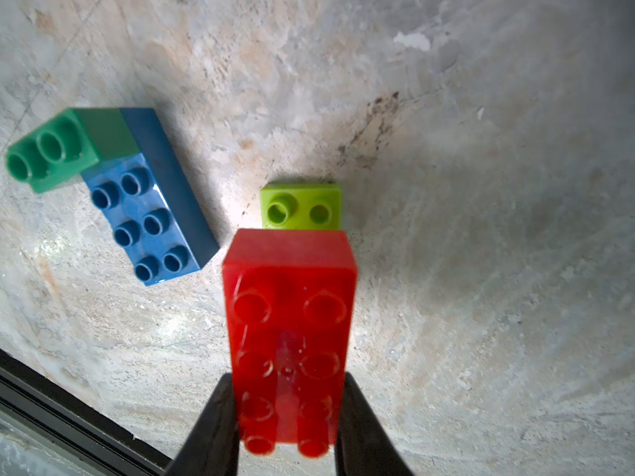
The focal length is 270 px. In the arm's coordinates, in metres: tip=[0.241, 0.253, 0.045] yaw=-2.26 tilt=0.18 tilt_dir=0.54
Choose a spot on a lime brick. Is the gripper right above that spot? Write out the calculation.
Lime brick: pixel (300, 207)
Going straight down, the gripper lands at: (281, 388)
Offset right in the picture ≈ 0.002 m
Offset up in the picture ≈ 0.053 m
Picture right, in the arm's axes = (cos(yaw), sin(yaw)) = (cos(-2.26), sin(-2.26)) = (-0.636, -0.772)
Picture up, in the arm's axes = (-sin(yaw), cos(yaw)) = (0.772, -0.636)
Move = offset right × picture right + offset up × picture up = 0.002 × (-0.636, -0.772) + 0.053 × (0.772, -0.636) = (0.040, -0.035) m
Goal = tip + move = (0.241, 0.253) + (0.040, -0.035) = (0.281, 0.218) m
Distance to move = √(0.040² + (-0.035)²) = 0.053 m
Lined up (within 0.02 m)? 0.053 ≥ 0.02, so no
